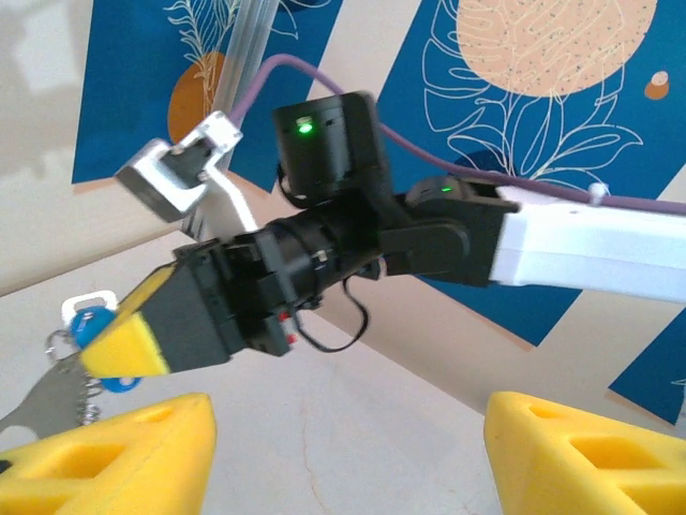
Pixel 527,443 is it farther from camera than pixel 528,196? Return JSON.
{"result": false}
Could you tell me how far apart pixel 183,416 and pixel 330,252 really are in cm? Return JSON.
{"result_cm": 19.9}
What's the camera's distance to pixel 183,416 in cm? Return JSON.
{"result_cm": 7.9}
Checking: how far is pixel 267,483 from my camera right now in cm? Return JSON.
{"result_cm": 44.4}
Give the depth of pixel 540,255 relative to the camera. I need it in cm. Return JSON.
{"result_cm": 26.3}
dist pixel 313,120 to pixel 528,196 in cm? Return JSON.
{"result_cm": 15.2}
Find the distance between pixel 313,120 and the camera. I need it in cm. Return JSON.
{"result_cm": 25.8}
